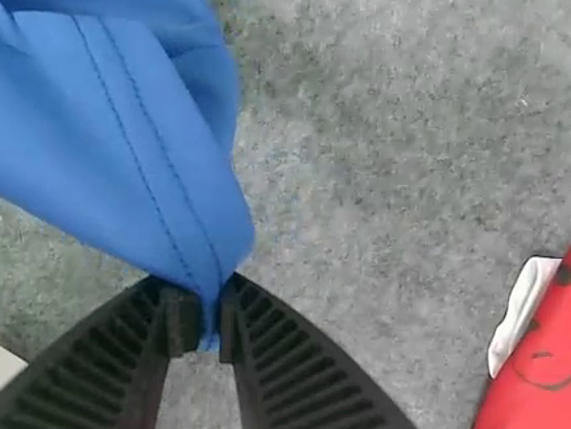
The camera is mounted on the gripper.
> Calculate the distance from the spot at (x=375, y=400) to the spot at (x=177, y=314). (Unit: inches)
1.8 in
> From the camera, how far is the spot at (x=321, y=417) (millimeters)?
91 mm
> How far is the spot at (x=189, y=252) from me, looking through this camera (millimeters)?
131 mm
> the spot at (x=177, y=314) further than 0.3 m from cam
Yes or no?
No
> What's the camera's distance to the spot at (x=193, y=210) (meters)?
0.132 m
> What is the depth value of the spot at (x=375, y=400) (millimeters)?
94 mm
